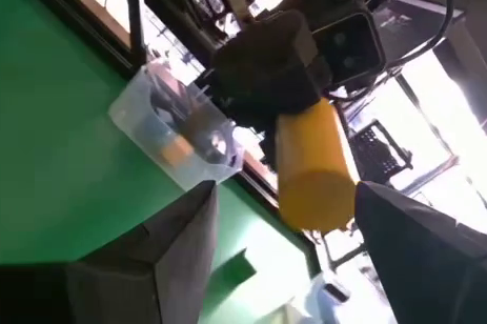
Question: What side-to-side motion aligns the claw with the yellow cylinder seen at (x=318, y=173), in cm?
Answer: 0.9 centimetres to the right.

Question: Tell me how far into the scene the yellow cylinder seen at (x=318, y=173) sits, measured from the camera. Answer in cm.
Answer: 12.0 centimetres.

